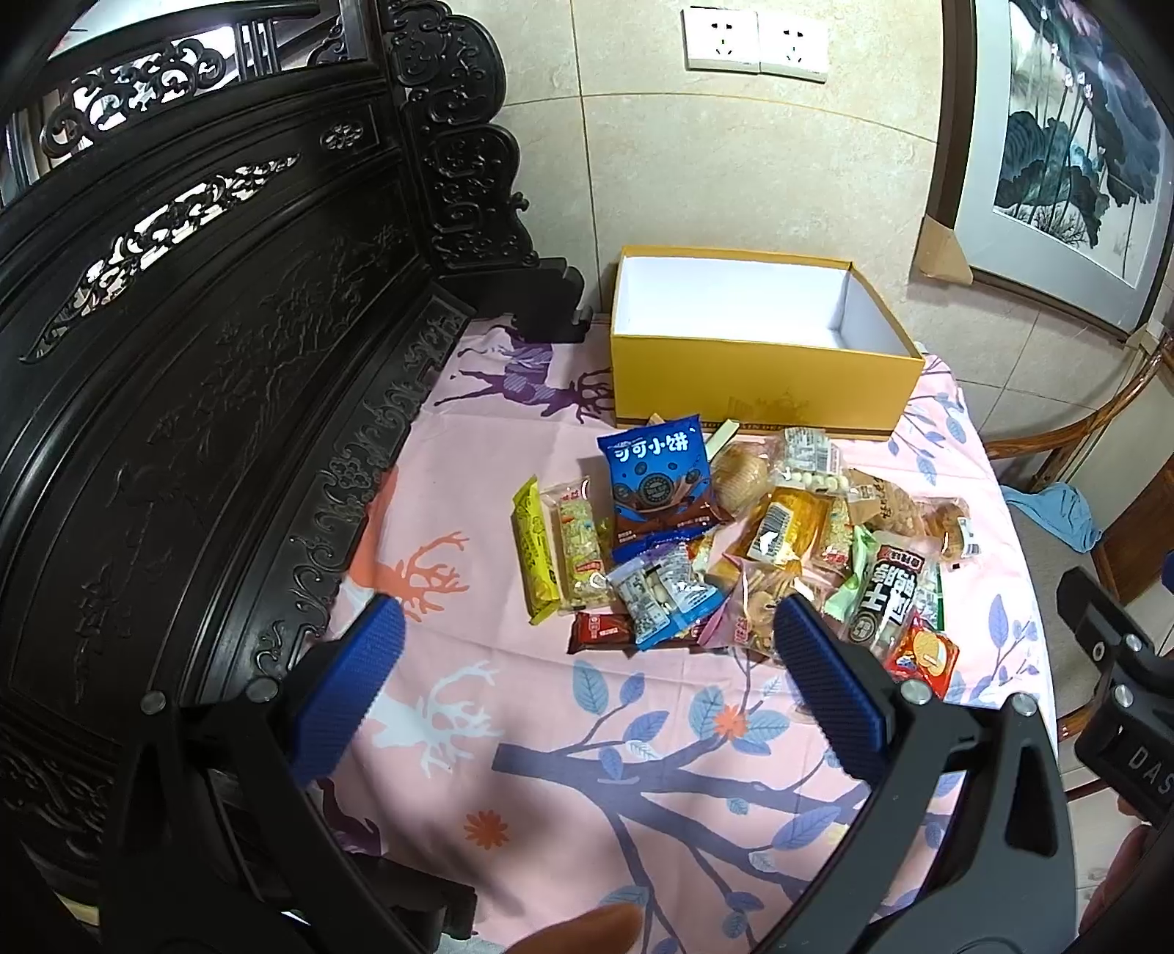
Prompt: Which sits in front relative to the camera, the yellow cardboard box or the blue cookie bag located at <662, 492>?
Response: The blue cookie bag

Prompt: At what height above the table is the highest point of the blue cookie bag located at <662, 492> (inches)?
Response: ~2.7 inches

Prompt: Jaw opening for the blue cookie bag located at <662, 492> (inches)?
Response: ~3.2 inches

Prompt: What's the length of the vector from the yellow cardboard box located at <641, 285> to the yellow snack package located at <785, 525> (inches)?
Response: ~15.2 inches

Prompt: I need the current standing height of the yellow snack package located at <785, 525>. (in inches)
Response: ~1.6 inches

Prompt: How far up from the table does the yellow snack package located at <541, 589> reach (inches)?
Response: ~0.9 inches

